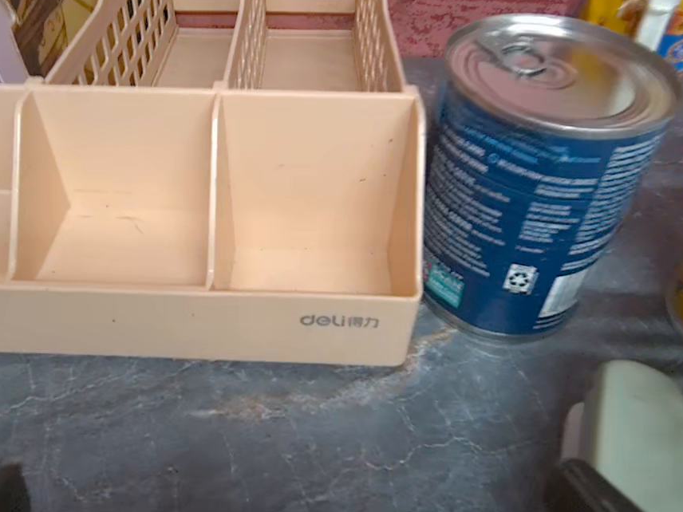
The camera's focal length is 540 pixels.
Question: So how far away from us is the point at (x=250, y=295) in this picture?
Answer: Its depth is about 20.9 cm.

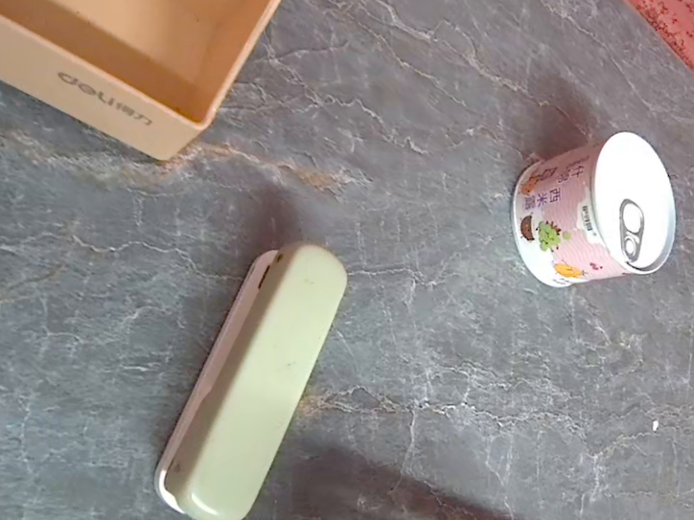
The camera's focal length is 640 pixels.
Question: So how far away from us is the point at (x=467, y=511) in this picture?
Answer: Its depth is about 33.1 cm.

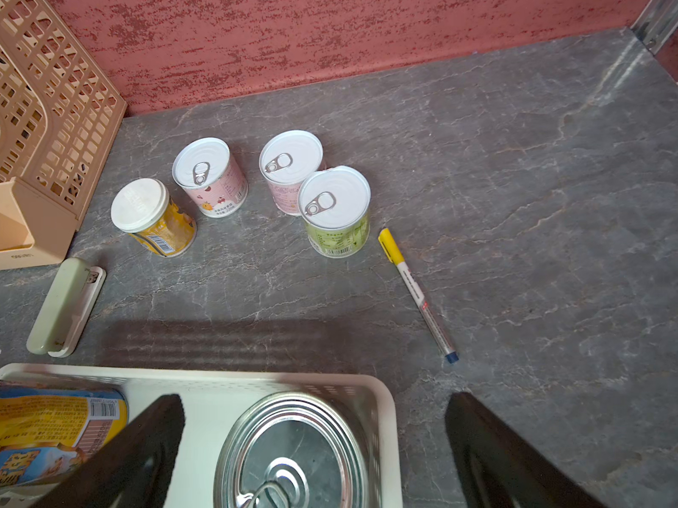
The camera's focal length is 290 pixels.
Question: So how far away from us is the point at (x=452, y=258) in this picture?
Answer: Its depth is about 32.2 cm.

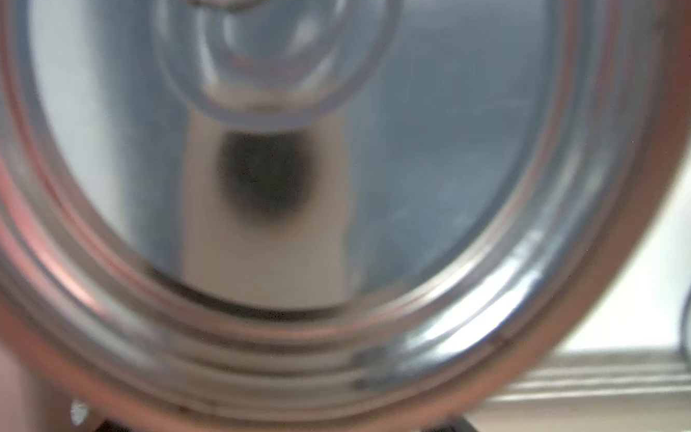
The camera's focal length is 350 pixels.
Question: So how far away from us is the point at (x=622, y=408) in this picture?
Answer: Its depth is about 18.5 cm.

